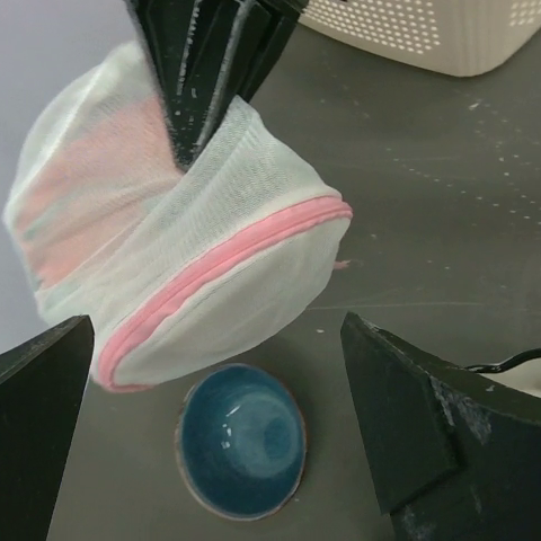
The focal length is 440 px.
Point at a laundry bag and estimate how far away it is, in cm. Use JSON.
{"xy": [185, 254], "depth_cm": 18.7}
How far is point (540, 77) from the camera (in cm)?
41.3
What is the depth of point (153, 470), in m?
0.528
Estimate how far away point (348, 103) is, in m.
0.514
